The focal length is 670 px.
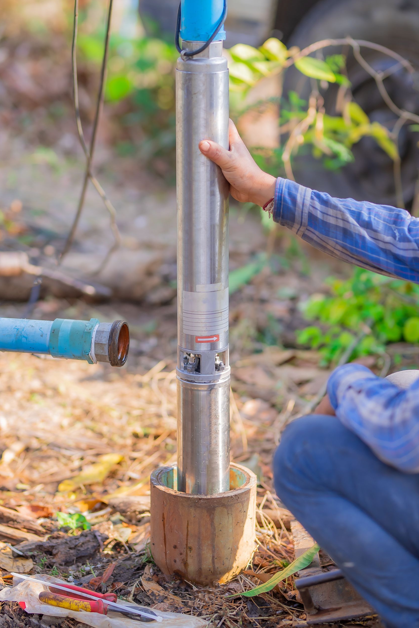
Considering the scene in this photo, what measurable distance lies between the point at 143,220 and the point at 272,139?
172cm

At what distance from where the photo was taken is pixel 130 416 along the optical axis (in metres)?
3.17

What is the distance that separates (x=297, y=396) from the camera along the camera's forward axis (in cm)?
331

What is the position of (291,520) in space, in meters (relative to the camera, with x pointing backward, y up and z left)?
(-2.27, -0.70, -0.28)

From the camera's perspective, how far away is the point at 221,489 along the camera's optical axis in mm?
1983

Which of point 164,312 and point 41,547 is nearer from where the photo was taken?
point 41,547

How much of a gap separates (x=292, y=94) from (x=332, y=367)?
4.63 ft

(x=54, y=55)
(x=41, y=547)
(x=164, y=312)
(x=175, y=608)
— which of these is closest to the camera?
(x=175, y=608)

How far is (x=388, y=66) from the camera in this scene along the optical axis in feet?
13.3

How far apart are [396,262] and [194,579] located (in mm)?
1074

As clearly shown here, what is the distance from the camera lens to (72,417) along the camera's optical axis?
316 cm

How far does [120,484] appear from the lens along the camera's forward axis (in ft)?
8.81

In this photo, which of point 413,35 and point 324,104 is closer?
point 413,35

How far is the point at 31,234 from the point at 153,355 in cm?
158

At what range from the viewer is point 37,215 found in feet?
16.8

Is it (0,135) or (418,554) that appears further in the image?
(0,135)

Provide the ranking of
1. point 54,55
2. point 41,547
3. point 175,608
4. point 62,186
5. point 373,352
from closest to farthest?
point 175,608
point 41,547
point 373,352
point 62,186
point 54,55

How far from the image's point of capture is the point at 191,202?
1.82 m

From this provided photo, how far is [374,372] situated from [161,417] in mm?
1084

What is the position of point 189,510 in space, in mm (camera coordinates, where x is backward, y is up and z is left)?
(-1891, -552, 55)

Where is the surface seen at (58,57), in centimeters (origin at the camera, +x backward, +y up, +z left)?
(-734, 278, 165)

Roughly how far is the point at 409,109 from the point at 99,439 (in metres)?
2.65

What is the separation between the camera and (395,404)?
141 centimetres
